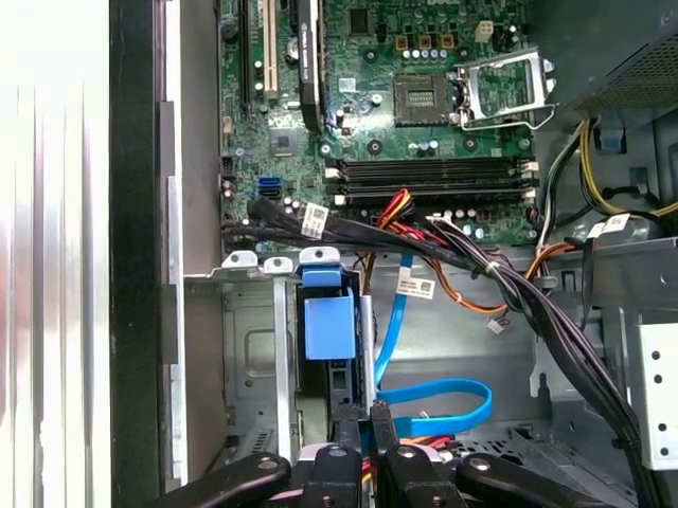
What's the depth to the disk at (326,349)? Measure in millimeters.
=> 178
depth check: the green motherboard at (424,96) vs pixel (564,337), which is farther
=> green motherboard at (424,96)
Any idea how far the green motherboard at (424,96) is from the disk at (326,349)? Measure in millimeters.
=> 236
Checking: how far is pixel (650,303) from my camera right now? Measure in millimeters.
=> 214
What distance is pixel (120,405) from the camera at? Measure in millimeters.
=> 158
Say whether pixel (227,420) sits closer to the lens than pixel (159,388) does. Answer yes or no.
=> No.
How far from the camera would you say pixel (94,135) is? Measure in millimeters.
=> 342
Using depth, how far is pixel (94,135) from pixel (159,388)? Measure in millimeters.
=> 269
